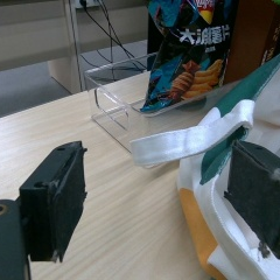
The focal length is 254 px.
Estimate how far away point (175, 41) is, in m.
0.352
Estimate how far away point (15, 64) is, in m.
1.425
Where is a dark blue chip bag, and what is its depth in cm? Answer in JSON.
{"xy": [190, 53], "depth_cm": 35.5}
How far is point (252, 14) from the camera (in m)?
0.335
